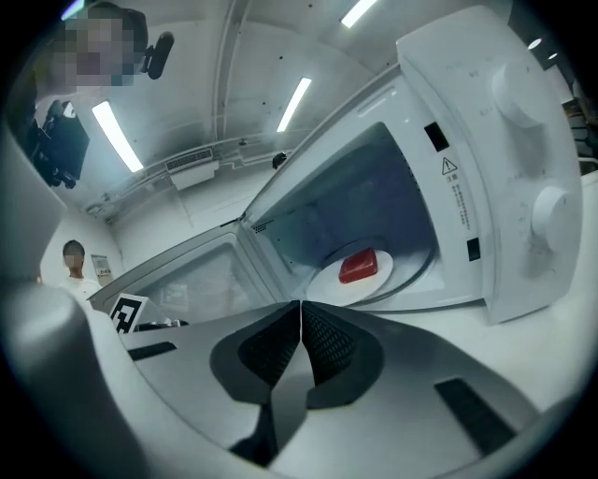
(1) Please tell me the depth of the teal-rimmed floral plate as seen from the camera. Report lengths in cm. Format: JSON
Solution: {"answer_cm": null}
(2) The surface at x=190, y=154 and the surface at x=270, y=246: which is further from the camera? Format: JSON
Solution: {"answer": "surface at x=190, y=154"}
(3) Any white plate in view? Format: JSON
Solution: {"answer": true}
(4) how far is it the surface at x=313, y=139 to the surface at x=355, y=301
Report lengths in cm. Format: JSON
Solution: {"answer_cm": 19.8}
